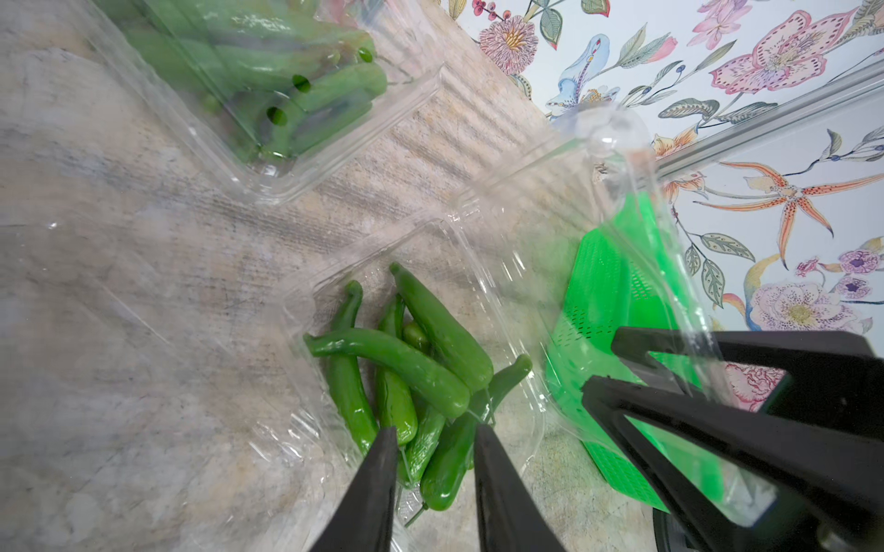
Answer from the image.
**Question for the scene: gripper goes 500 millimetres ahead in its facing direction — is the green basket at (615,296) still beyond it?
A: Yes B: No**
B: No

**left or right of the gripper, the green basket?
A: right B: left**
A: right

